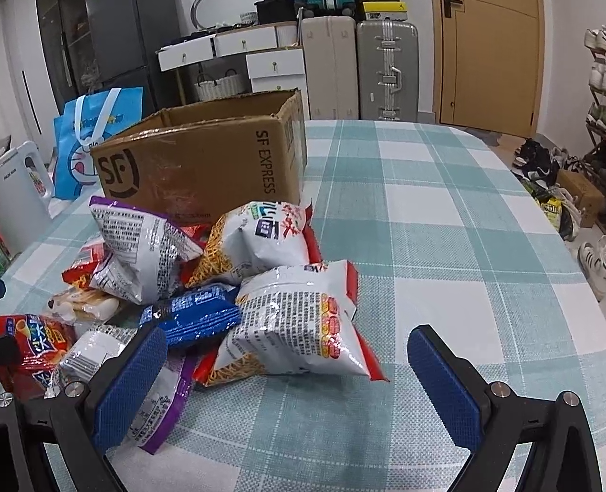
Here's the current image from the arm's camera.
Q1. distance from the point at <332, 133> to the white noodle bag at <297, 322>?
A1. 41.2 cm

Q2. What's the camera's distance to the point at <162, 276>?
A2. 15.9 cm

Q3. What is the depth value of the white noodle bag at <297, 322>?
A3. 12.9 cm

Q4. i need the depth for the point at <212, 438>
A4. 12.9 cm

